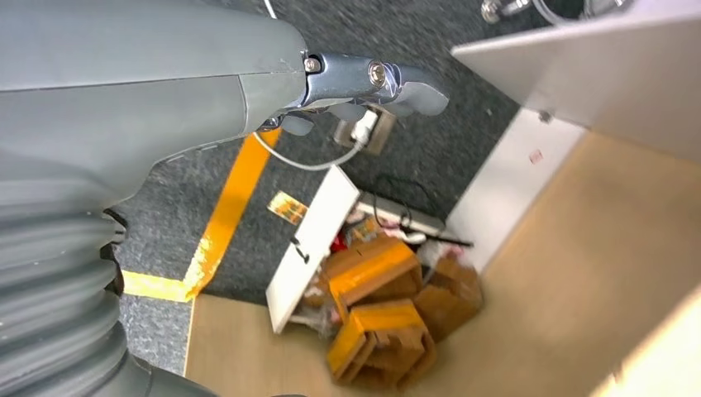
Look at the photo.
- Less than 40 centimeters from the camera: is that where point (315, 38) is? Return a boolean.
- false
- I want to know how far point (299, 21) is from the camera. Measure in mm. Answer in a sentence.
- The distance from the camera to point (299, 21) is 684 millimeters.
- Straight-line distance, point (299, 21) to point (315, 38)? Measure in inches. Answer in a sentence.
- Measured point to point, point (299, 21) and point (315, 38) are 1.7 inches apart.
